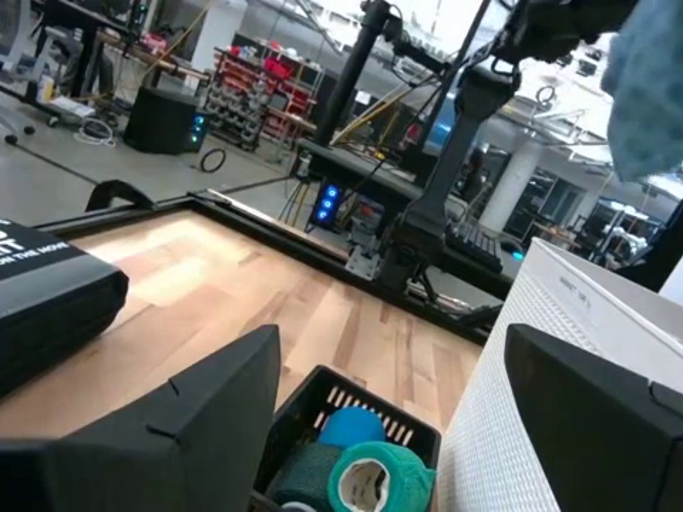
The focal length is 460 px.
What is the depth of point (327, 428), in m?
0.34
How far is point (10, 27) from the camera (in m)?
3.02
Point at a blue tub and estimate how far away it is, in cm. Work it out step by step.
Position in the image: (355, 425)
Edge pixels: (319, 432), (381, 421)
Span in pixels = sqrt((381 - 319)**2 + (432 - 421)**2) = 63 px
Physical span ~ 4.7 cm
Distance = focal length * physical span / span in pixels = 460 * 4.7 / 63 = 34.3 cm
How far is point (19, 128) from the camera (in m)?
3.43
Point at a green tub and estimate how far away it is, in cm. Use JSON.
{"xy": [373, 477], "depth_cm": 26.7}
